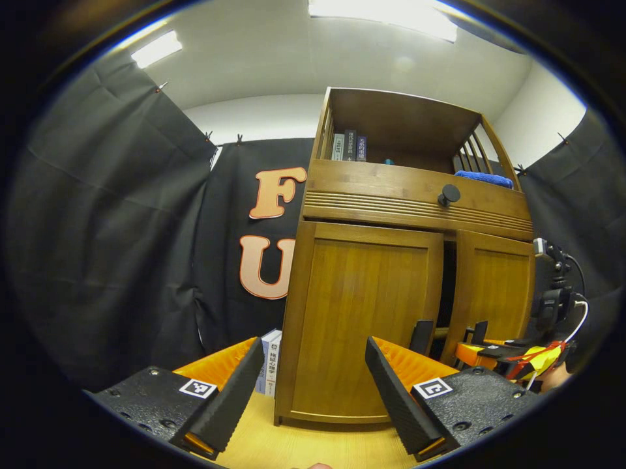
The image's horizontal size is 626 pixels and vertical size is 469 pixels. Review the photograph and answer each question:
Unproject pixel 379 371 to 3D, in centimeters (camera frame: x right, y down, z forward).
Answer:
(4.2, 10.0, 10.1)

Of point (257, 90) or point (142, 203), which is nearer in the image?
point (142, 203)

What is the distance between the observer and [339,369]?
0.312 m

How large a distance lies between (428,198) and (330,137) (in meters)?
0.428

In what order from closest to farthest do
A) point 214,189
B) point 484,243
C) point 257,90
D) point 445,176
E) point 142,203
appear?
point 484,243 < point 445,176 < point 142,203 < point 214,189 < point 257,90

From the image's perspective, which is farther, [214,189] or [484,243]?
[214,189]

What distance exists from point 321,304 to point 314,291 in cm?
3.0

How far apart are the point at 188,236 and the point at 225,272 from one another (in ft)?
0.939

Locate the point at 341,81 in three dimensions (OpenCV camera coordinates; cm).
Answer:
(32.6, -209.5, 183.8)

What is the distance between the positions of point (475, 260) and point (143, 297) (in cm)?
105.9

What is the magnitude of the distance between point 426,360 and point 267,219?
0.962 meters

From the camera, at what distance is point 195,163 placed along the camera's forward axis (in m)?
0.979

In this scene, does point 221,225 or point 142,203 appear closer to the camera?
point 142,203

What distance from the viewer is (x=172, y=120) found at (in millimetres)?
680

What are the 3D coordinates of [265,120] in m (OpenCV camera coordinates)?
(-0.541, -1.474, 1.998)

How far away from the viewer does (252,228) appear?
99.8 cm

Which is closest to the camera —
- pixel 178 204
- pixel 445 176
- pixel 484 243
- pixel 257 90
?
pixel 484 243

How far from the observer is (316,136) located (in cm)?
49.1

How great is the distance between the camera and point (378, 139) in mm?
791

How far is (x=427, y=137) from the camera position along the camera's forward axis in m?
0.700

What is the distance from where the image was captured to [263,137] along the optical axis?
1152 millimetres

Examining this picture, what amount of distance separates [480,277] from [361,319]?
0.782 feet

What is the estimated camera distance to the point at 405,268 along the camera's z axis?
348 mm
